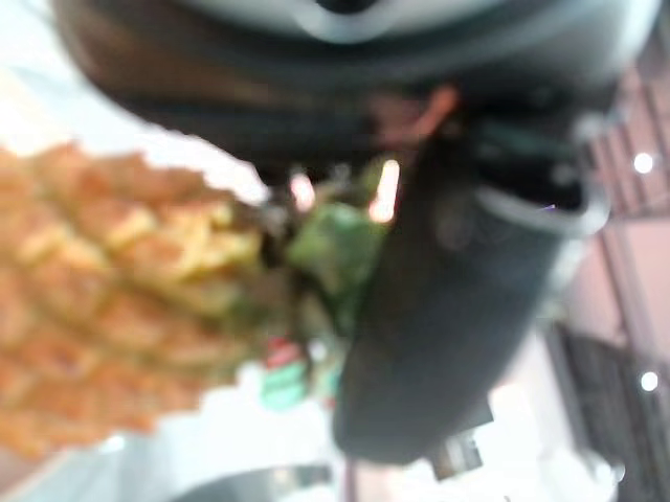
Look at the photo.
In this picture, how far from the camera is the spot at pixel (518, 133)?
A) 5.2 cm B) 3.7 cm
A
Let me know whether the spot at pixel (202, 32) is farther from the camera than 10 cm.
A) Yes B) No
B
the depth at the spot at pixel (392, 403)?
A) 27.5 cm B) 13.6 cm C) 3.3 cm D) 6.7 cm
D
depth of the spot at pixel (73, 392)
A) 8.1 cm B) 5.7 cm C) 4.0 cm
A
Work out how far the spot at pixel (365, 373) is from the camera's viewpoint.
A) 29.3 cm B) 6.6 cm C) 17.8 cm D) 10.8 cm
B
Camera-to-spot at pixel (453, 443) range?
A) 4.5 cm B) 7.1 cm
B
